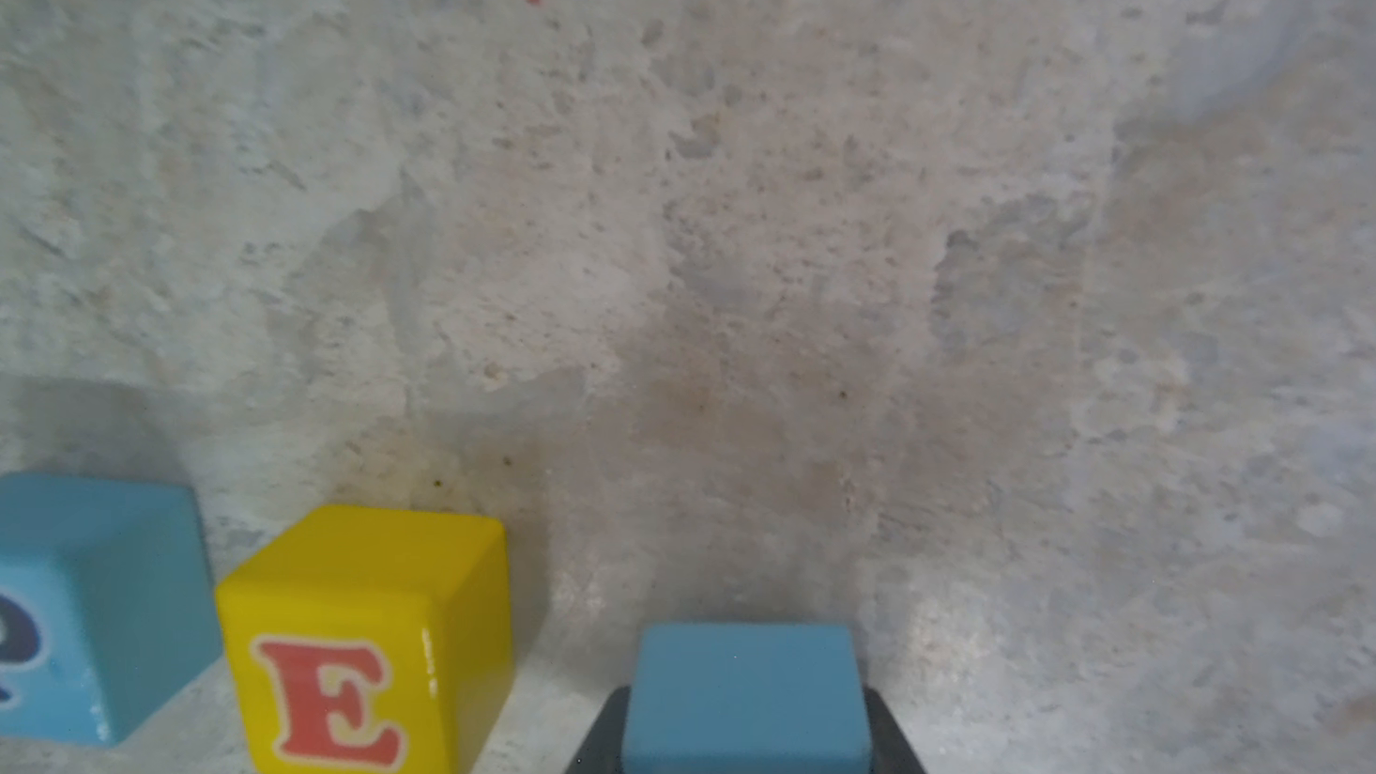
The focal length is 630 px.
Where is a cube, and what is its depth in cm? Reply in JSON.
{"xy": [781, 760], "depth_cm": 6.9}
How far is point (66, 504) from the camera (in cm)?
8.6
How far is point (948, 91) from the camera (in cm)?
7.1
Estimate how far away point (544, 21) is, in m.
0.072
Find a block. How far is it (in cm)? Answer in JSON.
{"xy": [42, 584], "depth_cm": 7.8}
